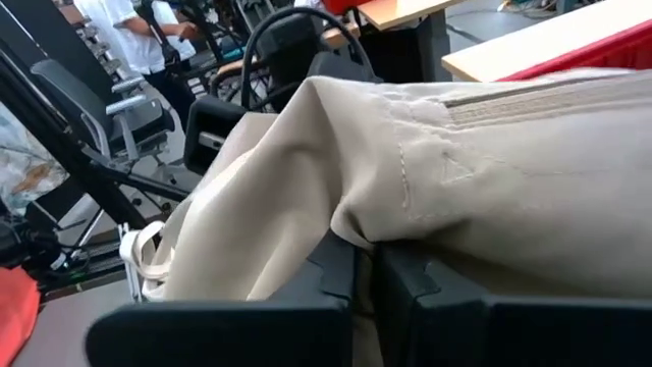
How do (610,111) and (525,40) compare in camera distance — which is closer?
(610,111)

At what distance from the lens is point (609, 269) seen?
0.082 meters

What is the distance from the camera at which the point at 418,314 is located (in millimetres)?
60

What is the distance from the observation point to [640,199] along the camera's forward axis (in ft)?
0.264

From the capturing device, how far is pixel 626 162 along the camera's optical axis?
84 millimetres

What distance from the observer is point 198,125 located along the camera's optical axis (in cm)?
24.3

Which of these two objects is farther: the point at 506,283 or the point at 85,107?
the point at 85,107

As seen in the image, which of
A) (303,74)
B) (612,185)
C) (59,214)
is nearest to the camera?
(612,185)

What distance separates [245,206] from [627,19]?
1037 millimetres

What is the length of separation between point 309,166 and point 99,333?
0.084 meters

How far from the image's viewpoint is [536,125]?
0.305ft

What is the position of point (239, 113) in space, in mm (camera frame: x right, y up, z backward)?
(-62, 51, -240)

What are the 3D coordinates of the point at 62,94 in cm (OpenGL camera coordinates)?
(-146.0, 50.1, -182.0)

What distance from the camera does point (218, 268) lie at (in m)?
0.125

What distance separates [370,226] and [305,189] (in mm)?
35

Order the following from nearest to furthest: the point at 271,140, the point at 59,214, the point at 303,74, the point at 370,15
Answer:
the point at 271,140 → the point at 303,74 → the point at 370,15 → the point at 59,214

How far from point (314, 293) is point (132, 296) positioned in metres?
0.623

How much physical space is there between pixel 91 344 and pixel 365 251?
2.57 inches

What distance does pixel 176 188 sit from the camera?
0.559 metres

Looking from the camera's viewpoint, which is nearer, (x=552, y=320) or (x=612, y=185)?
(x=552, y=320)

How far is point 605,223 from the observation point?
0.265 ft

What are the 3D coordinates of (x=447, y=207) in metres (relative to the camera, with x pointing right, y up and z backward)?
(0.031, -0.006, -0.085)

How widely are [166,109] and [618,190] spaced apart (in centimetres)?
238.1
